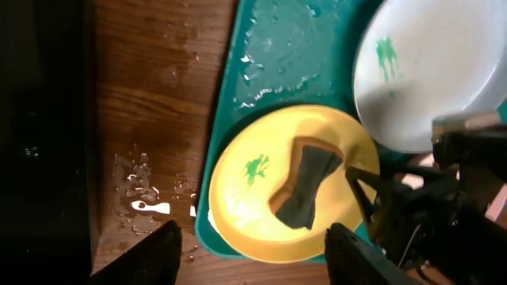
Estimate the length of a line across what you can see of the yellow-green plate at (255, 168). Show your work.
Physical span ≈ 18.7 cm
Edge pixels: (222, 237), (363, 129)
Span in pixels = √((363 - 222)² + (237 - 129)²) = 178 px
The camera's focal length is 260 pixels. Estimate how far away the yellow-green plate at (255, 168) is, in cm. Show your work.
Distance = focal length · physical span / span in pixels = 260 · 18.7 / 178 = 27.3 cm
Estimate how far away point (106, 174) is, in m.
0.248
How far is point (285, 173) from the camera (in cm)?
28.0
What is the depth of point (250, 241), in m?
0.296
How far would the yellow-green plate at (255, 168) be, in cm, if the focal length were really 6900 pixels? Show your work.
Distance = focal length · physical span / span in pixels = 6900 · 18.7 / 178 = 724.9 cm
